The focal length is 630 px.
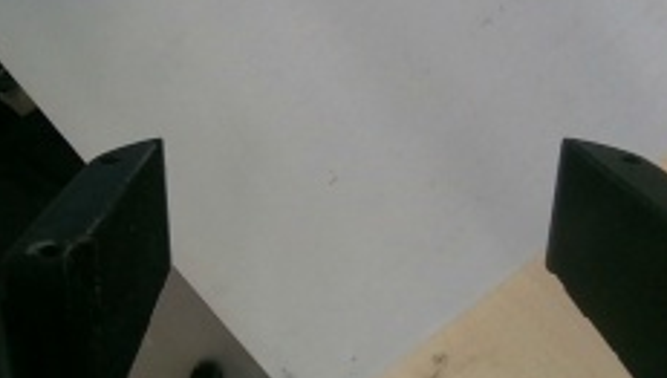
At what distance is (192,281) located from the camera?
13.82 inches

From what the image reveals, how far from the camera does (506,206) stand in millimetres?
345

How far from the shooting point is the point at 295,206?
0.34 m

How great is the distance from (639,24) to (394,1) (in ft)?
0.42

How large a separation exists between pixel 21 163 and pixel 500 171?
357mm

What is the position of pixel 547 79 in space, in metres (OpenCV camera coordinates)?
(0.113, -0.058, 0.334)

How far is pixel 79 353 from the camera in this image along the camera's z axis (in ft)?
0.23

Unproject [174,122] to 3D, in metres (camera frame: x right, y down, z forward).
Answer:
(-0.087, -0.036, 0.338)

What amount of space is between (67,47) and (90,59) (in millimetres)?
14

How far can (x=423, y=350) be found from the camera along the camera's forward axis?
358 mm

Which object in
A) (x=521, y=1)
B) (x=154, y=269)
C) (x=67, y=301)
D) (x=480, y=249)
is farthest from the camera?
(x=480, y=249)

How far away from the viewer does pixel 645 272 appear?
82 millimetres

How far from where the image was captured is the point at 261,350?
358 mm

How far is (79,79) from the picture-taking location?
33.4 cm

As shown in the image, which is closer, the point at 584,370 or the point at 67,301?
the point at 67,301

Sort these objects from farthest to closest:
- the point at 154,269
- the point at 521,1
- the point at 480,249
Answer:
the point at 480,249
the point at 521,1
the point at 154,269

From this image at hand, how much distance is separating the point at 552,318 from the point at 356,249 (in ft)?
0.37

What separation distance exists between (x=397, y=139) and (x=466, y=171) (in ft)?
0.14

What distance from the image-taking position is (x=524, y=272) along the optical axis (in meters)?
0.35

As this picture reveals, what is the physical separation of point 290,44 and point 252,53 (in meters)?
0.02

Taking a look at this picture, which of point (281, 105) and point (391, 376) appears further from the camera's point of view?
point (391, 376)

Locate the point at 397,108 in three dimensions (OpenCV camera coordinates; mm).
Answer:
(34, -44, 337)

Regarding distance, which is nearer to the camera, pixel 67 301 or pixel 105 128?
pixel 67 301
